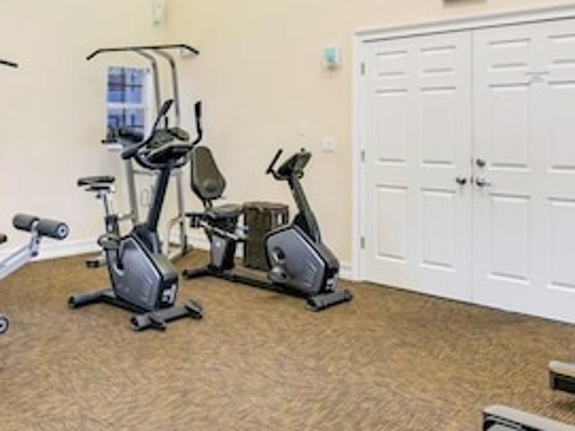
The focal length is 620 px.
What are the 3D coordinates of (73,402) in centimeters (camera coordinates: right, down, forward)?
(-107, 92, 306)

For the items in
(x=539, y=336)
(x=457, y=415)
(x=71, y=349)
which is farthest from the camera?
(x=539, y=336)

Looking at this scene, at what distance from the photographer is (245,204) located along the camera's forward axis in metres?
5.80

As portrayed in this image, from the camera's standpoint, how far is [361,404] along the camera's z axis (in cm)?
325

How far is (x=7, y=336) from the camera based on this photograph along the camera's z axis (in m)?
3.89

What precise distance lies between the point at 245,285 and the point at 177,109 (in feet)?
7.33

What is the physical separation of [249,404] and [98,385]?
0.81 metres

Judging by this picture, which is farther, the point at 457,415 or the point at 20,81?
the point at 20,81

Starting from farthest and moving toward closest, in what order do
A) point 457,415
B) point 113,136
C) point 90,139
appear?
point 90,139, point 113,136, point 457,415

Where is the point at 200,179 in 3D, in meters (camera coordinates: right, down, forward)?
(-0.85, -0.35, 5.82)

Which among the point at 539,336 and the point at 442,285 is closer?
the point at 539,336

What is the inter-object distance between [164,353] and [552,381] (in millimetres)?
2080

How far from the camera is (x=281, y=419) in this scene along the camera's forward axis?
3.04 m

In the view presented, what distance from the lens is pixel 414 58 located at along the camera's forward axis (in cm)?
521

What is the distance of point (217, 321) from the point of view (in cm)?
443

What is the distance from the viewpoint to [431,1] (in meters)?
5.04

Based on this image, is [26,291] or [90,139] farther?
[90,139]

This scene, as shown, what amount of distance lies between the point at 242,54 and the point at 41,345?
12.1 ft

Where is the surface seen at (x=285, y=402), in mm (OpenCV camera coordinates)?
(-35, 912, 3223)

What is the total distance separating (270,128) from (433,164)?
1.72 meters

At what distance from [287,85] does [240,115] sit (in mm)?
659

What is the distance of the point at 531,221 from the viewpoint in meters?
4.82

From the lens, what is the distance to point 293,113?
19.7 ft
